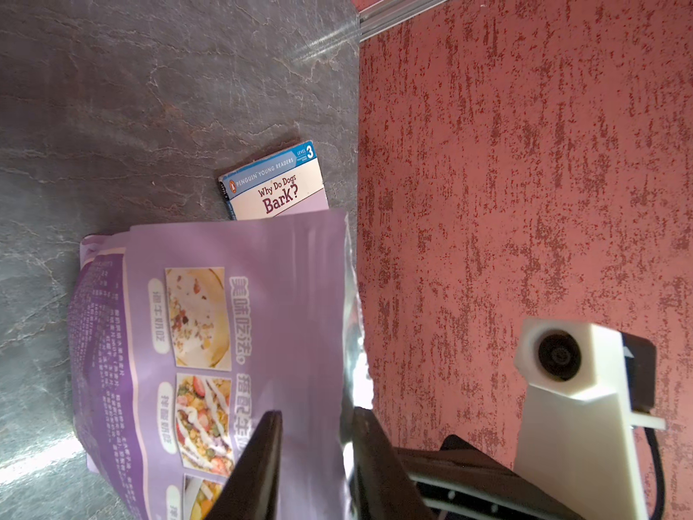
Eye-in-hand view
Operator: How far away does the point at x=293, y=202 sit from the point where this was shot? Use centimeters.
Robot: Looks like 37.6 centimeters.
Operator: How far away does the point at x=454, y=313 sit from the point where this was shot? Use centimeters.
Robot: Looks like 53.3 centimeters.
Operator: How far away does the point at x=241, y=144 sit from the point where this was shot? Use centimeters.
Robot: Looks like 31.8 centimeters.
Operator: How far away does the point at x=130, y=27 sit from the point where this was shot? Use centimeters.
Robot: Looks like 22.0 centimeters.
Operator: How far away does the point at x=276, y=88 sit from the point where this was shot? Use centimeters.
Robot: Looks like 36.6 centimeters.
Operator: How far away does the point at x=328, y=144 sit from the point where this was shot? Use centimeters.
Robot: Looks like 46.7 centimeters.
